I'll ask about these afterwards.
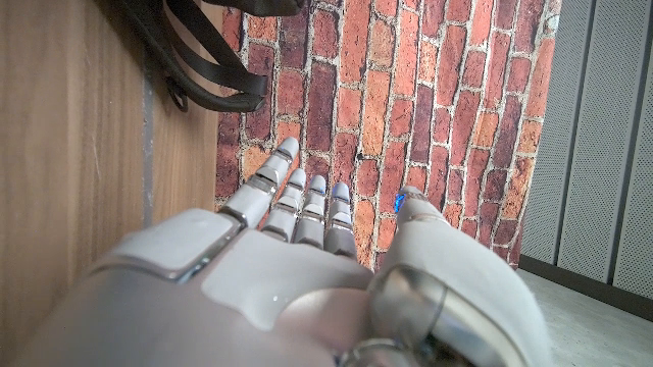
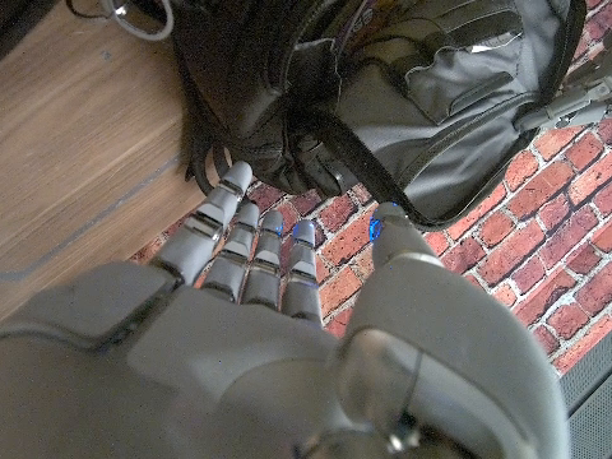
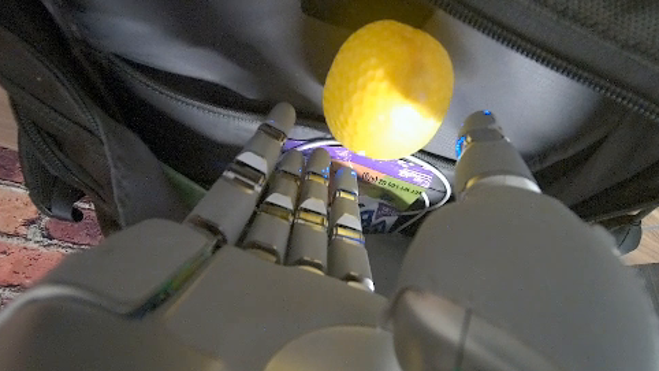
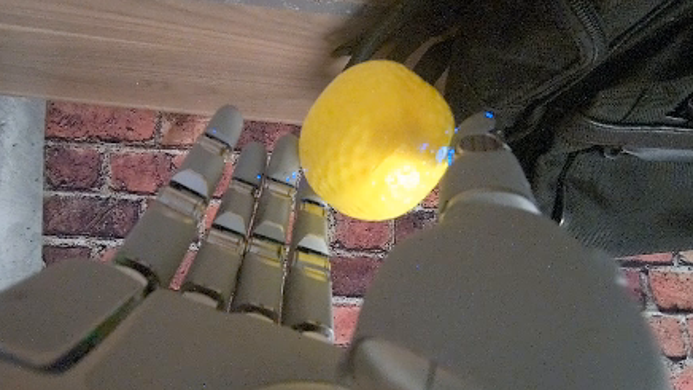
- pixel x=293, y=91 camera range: 18.1 inches
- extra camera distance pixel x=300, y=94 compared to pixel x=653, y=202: 5.6 inches
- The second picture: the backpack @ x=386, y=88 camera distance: 10.8 inches
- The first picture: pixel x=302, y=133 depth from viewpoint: 20.9 inches
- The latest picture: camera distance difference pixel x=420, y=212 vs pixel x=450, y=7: 11.5 inches
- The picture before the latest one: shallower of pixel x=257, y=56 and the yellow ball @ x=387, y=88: the yellow ball @ x=387, y=88
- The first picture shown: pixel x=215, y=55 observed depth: 11.5 inches
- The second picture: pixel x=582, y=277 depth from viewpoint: 29.5 inches
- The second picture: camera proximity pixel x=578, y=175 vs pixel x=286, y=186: pixel x=286, y=186
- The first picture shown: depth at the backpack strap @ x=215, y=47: 11.3 inches
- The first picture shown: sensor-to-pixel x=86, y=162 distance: 6.2 inches
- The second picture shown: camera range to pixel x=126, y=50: 8.6 inches
